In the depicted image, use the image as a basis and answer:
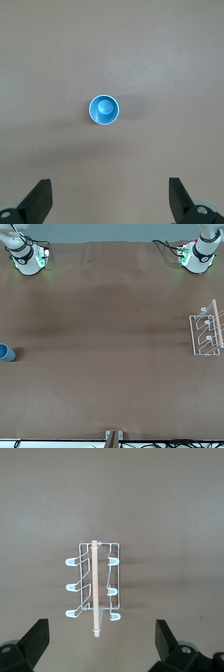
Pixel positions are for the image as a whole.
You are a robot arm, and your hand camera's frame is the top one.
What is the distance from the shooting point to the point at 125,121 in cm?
62.4

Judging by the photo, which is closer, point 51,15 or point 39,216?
point 39,216

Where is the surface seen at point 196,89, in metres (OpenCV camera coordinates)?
(0.261, -0.069, 0.601)

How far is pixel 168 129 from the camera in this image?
0.62 metres

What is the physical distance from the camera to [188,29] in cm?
58.1

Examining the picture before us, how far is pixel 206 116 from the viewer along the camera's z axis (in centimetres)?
61.0

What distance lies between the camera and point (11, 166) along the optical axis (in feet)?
2.14

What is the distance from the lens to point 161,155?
2.070 ft

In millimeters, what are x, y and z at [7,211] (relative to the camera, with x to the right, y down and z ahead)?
(-56, 53, 110)

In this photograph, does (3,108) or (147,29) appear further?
(3,108)

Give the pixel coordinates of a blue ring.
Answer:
(103, 110)

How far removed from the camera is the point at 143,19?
1.911 ft

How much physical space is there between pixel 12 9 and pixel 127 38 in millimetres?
348

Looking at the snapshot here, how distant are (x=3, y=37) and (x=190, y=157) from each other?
687 mm

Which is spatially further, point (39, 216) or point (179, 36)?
point (179, 36)

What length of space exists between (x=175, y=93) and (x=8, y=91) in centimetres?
51.5

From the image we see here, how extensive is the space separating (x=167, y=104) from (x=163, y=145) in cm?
12.9

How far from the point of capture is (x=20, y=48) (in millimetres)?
608
